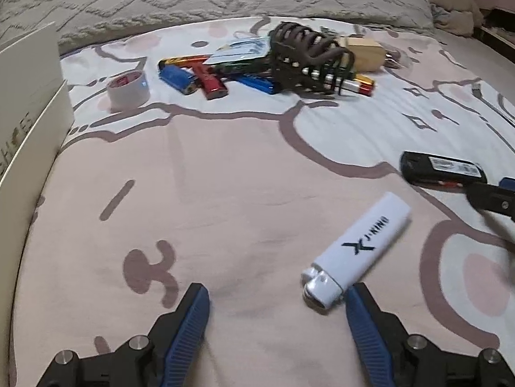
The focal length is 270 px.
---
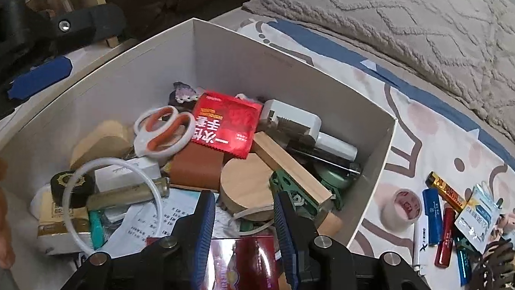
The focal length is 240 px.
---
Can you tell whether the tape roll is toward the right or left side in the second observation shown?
Right

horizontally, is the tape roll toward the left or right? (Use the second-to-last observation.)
Left

